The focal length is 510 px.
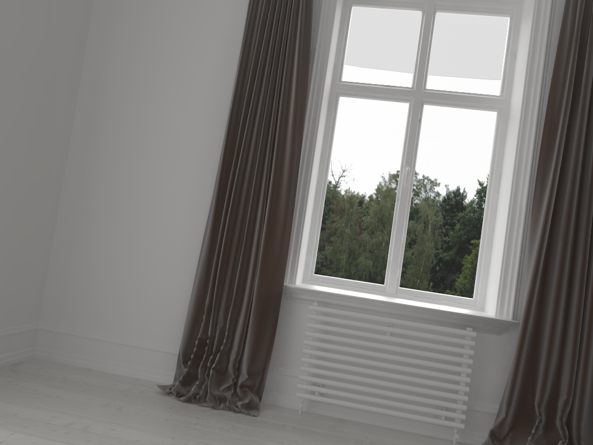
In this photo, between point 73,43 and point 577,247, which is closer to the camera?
point 577,247

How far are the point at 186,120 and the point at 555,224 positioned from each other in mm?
2154

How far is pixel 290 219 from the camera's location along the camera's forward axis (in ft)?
9.37

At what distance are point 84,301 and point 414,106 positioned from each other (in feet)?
7.78

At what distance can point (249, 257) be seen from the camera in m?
2.87

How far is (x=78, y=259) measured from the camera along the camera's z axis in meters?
3.15

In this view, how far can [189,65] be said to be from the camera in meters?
3.14

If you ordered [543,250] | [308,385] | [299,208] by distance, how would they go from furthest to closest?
[299,208], [308,385], [543,250]

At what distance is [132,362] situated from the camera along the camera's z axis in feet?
9.99

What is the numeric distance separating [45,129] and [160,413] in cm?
173

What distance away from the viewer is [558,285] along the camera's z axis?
257 centimetres

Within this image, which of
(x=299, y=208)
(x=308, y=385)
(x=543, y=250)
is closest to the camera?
(x=543, y=250)

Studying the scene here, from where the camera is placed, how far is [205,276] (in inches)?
114

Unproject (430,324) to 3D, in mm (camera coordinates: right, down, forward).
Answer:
(709, 540, 2714)

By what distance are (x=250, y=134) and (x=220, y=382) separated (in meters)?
1.39

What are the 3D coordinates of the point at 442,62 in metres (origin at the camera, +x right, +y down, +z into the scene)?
(0.93, -1.02, 3.26)

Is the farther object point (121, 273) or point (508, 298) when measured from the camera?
point (121, 273)

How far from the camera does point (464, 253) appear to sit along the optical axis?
3.16m

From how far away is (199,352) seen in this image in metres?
2.89

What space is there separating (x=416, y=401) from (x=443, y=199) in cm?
122

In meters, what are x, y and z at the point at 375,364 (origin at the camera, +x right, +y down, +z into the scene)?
(0.42, 0.75, 2.73)

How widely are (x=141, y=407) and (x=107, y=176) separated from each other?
141 centimetres

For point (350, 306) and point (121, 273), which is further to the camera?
point (121, 273)
